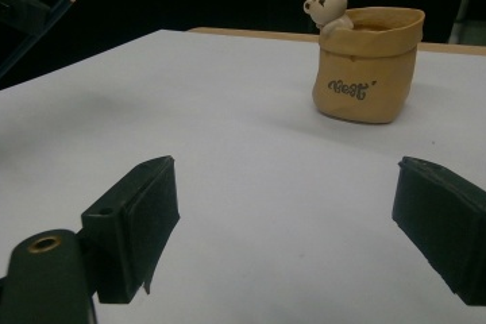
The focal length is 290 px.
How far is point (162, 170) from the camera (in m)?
0.086
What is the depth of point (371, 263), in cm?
15.2
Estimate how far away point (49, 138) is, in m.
0.310
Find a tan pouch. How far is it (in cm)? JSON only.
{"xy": [366, 64], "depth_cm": 21.6}
